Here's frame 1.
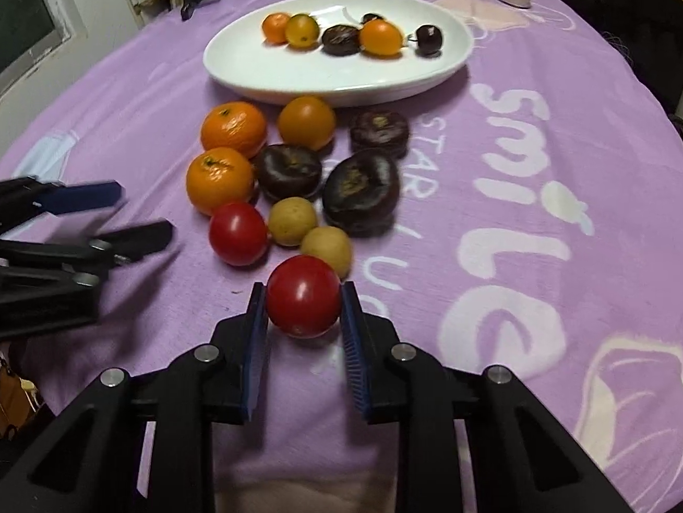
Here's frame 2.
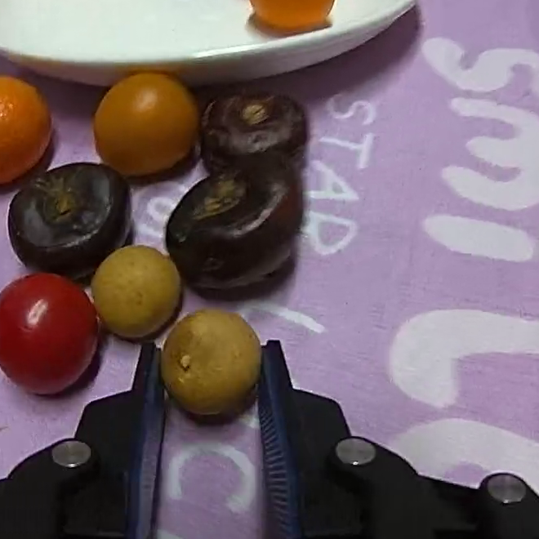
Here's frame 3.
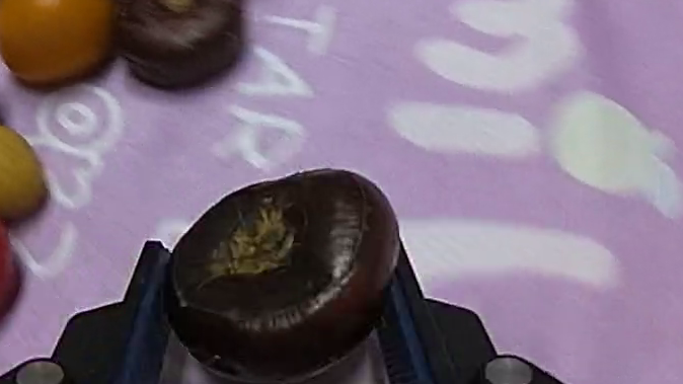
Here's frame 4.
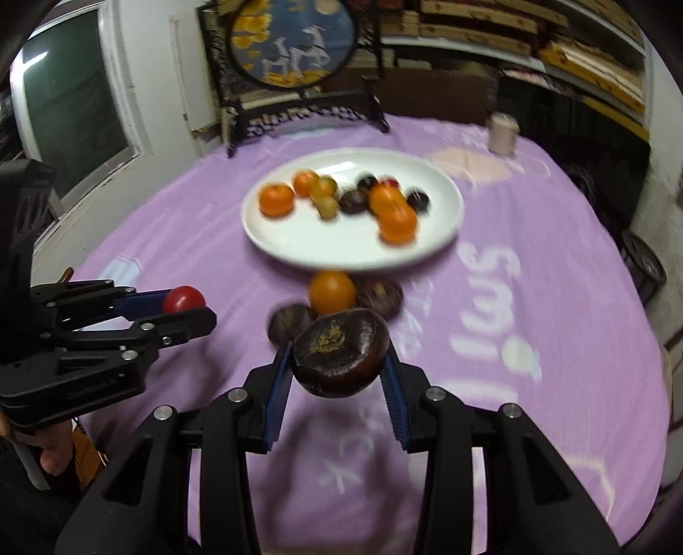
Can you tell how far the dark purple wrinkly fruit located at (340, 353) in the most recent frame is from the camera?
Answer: 9.8cm
